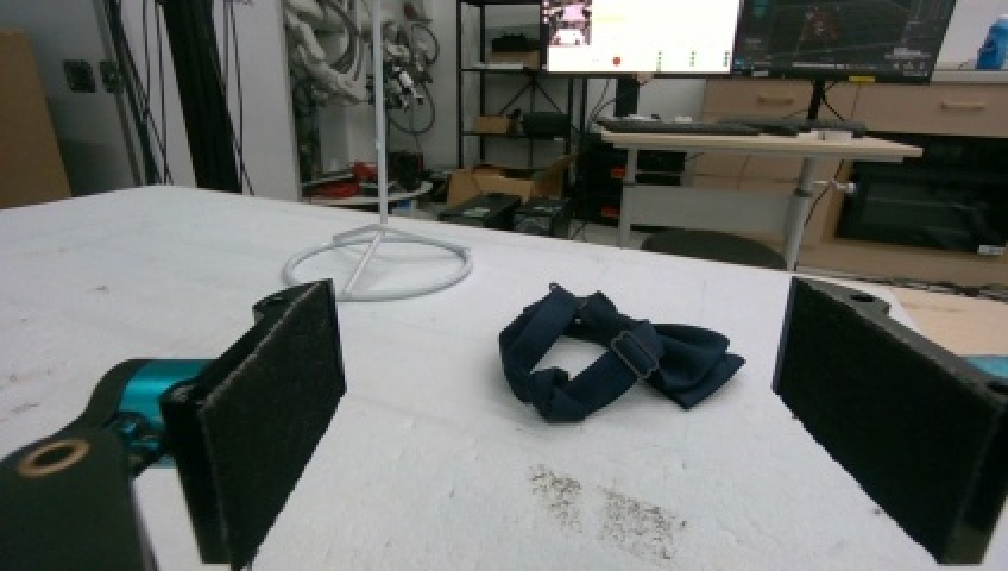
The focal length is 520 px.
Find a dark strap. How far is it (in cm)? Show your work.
Pixel: (676, 355)
Edge pixels: (501, 342), (718, 385)
Span in the image = √((718 - 501)² + (385 - 342)²) = 221 px
True span ≈ 10.2 cm
Distance from the camera = focal length × true span / span in the image = 520 × 10.2 / 221 = 24.0 cm
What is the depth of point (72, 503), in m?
0.049
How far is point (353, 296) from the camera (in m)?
0.330
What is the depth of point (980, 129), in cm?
184.0
